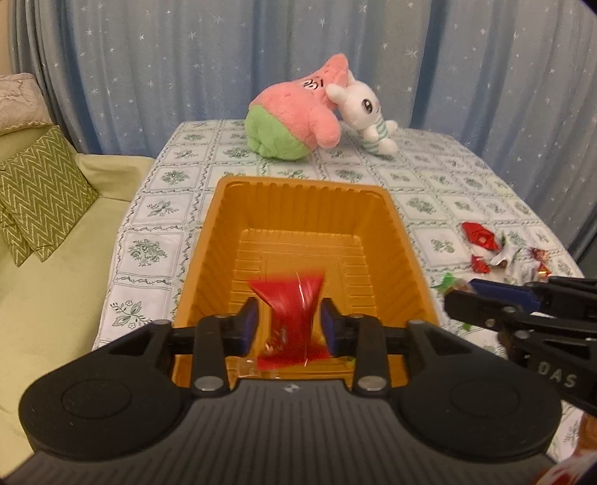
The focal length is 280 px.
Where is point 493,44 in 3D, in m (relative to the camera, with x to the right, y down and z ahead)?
(0.631, -0.595, 0.530)

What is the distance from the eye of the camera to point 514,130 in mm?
672

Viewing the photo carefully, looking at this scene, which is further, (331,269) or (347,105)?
(347,105)

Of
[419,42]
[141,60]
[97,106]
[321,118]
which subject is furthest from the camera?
[97,106]

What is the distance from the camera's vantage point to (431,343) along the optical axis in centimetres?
8.2

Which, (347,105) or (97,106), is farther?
(97,106)

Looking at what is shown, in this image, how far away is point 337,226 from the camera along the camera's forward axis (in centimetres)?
35.8

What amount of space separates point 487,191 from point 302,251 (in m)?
0.454

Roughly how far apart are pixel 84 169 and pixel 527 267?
133.9 cm

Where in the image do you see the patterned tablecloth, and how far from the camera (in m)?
(429, 194), 0.448 m

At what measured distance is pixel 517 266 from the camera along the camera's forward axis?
1.113ft

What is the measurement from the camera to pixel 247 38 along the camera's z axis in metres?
0.664

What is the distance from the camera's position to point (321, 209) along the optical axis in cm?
34.7

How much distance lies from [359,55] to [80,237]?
1.063 metres

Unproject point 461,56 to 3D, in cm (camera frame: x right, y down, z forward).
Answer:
(50.2, -52.8, 57.4)

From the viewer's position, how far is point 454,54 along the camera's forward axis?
1.904 ft

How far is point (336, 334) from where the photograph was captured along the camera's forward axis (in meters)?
0.097

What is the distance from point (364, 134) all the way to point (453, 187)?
20.8 centimetres
